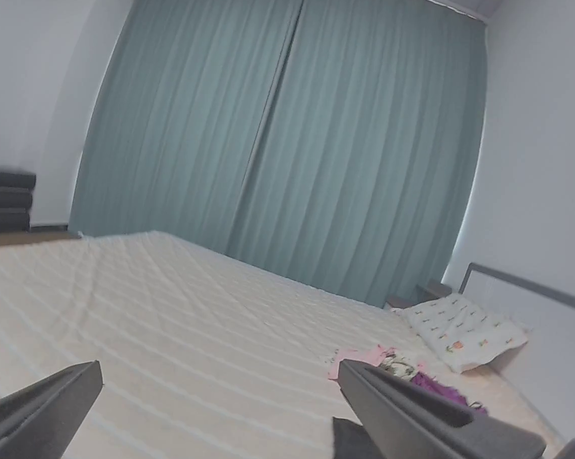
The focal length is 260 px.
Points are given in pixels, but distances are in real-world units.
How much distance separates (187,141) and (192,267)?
1.24m

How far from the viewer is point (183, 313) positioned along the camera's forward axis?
0.73 meters

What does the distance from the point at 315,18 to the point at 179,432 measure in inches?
102.20

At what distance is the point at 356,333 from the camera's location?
1.07 metres

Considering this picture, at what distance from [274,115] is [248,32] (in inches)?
31.43

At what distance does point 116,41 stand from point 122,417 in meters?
3.09

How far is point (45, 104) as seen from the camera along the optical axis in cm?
148.8

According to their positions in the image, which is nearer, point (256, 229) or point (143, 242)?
point (143, 242)

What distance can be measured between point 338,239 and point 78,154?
8.193 ft

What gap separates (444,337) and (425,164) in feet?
4.13

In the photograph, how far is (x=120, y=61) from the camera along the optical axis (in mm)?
1934

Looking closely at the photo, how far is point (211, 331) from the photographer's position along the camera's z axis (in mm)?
692

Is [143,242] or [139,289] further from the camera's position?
[143,242]

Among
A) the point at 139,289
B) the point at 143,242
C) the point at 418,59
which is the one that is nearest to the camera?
the point at 139,289

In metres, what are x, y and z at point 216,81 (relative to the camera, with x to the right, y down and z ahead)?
(-0.518, -1.213, 1.913)

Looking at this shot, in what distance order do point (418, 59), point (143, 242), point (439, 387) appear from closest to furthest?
point (439, 387), point (143, 242), point (418, 59)

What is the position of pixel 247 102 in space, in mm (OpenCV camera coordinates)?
(-273, -987, 1915)

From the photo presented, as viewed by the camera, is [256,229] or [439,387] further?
[256,229]

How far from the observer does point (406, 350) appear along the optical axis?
1.05 metres

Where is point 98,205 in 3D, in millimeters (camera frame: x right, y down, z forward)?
(-1740, -245, 2018)

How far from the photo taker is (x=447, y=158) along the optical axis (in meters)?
1.88

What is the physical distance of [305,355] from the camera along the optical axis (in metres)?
0.75

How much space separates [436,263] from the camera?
1930 millimetres
